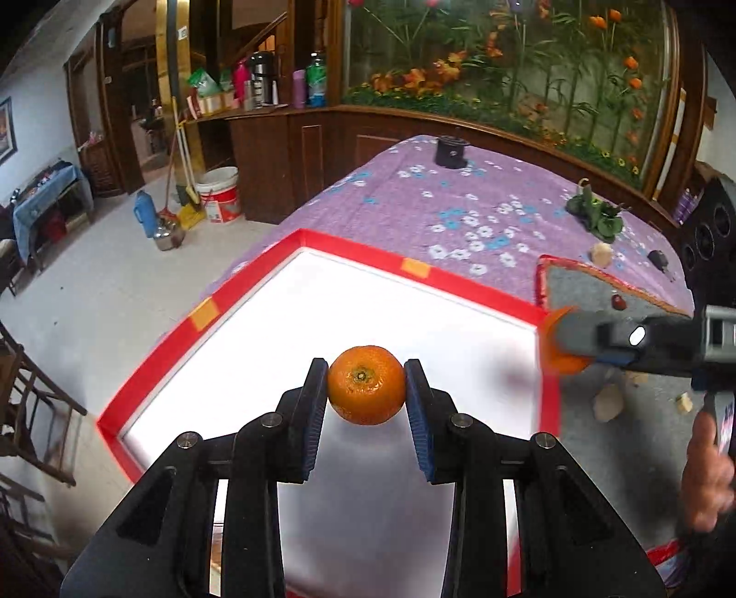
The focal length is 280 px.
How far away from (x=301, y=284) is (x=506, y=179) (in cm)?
52.0

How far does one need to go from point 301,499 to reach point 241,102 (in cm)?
202.7

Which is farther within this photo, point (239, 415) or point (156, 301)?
point (156, 301)

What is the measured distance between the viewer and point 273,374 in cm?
18.7

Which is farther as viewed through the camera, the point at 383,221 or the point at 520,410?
the point at 383,221

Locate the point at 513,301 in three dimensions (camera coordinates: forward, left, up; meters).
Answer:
(0.228, -0.133, -0.001)

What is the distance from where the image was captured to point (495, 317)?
240 mm

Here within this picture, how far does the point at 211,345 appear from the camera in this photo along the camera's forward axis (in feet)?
0.651

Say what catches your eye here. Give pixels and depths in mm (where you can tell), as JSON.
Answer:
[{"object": "white tray", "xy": [322, 322], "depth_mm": 226}, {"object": "orange", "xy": [367, 384], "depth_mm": 103}, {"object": "grey mat", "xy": [596, 464]}]

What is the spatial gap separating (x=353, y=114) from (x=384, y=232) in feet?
4.195

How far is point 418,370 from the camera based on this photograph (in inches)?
4.21

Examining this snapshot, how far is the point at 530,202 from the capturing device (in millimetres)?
451

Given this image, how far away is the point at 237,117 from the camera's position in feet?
4.108

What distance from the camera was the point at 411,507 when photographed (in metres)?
0.128

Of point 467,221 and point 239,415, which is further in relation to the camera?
point 467,221

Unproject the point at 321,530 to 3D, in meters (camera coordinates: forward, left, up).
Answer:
(0.115, 0.023, -0.124)

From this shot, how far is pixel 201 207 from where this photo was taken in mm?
1765

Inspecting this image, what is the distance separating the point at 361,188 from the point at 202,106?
1748 mm
